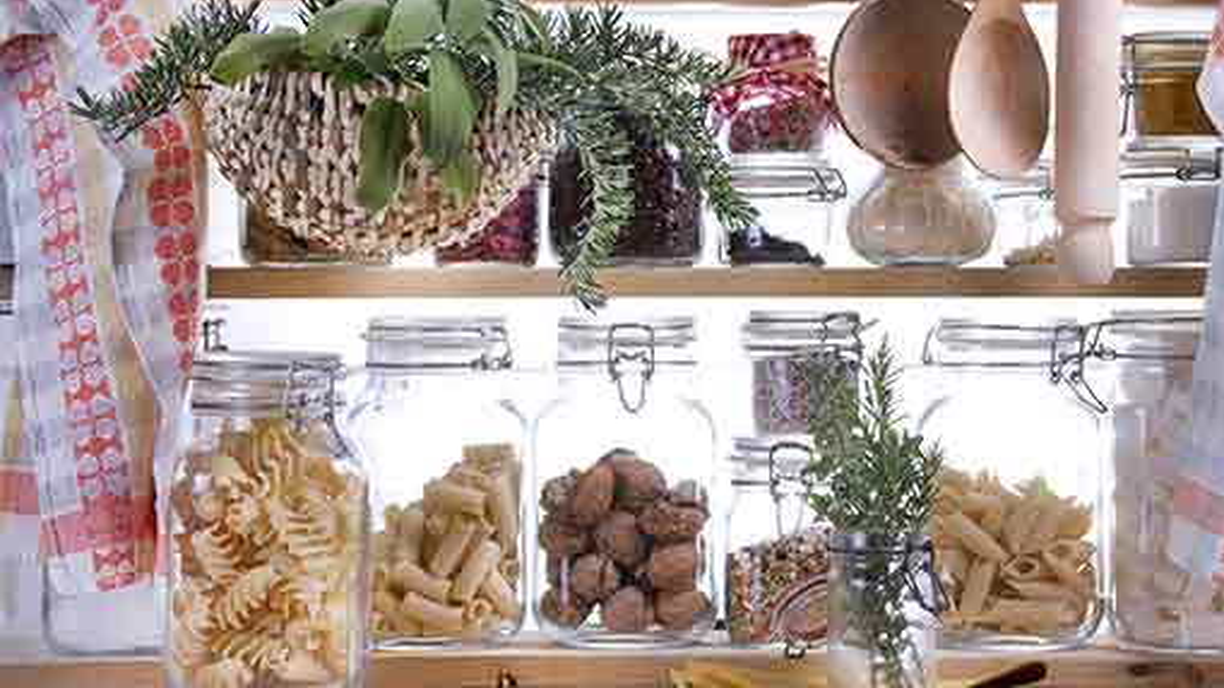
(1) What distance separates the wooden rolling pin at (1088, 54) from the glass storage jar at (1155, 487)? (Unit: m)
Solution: Approximately 0.33 metres.
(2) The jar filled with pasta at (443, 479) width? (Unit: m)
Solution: Approximately 0.10 metres.
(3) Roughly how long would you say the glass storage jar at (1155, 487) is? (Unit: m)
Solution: Approximately 0.23 metres.
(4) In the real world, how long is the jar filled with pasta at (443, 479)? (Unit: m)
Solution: Approximately 0.22 metres.
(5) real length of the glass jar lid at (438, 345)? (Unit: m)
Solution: Approximately 0.10 metres.
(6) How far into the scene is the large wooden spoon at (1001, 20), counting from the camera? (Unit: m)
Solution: Approximately 1.98 metres.
